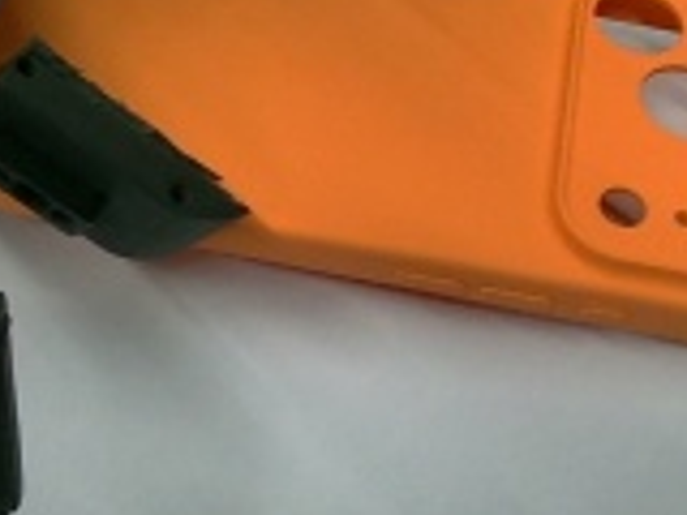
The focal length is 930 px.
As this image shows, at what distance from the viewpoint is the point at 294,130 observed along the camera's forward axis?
0.162 meters

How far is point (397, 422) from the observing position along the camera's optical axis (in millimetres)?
148

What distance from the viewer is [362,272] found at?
15.5 centimetres

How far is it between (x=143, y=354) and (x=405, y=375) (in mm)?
44

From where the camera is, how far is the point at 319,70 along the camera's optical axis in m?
0.169

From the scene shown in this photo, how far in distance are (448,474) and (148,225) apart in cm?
5.9

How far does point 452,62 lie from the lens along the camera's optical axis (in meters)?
0.172

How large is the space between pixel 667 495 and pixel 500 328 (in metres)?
0.037

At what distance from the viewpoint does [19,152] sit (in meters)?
0.132

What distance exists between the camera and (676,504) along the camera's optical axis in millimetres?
137

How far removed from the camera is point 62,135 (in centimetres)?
13.0

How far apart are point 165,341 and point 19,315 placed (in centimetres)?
2.7

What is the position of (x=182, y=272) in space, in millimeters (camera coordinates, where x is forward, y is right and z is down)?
(167, -28, 3)

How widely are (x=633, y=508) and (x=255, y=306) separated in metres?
0.070

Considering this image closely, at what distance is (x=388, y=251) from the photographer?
0.151m

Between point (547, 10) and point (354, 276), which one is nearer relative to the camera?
point (354, 276)

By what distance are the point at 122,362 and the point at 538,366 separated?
6.9 centimetres

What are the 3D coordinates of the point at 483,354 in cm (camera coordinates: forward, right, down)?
(15.4, 2.3, 1.6)

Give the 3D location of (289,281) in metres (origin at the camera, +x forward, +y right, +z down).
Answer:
(0.164, -0.009, 0.004)
